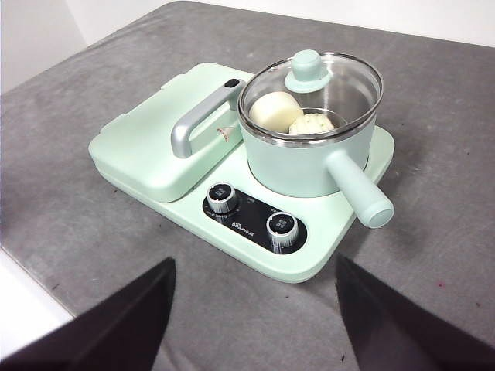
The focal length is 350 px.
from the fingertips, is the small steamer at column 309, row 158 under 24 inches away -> yes
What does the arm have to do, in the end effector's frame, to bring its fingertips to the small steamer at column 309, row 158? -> 2.2 inches right, 1.3 inches down, 9.4 inches forward
